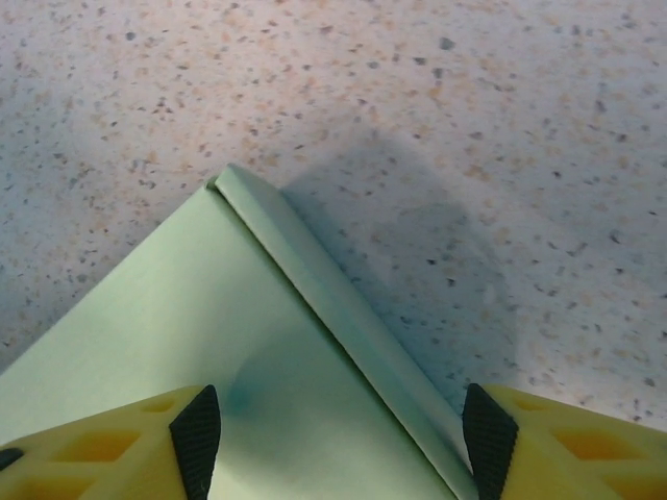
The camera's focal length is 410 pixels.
in-plane offset from the gripper axis to the pale green paper box at (230,299) = 2.7 centimeters to the left, 1.9 centimeters up
the pale green paper box at (230,299) forward offset from the jaw tips along the gripper's axis = 1.5 centimeters
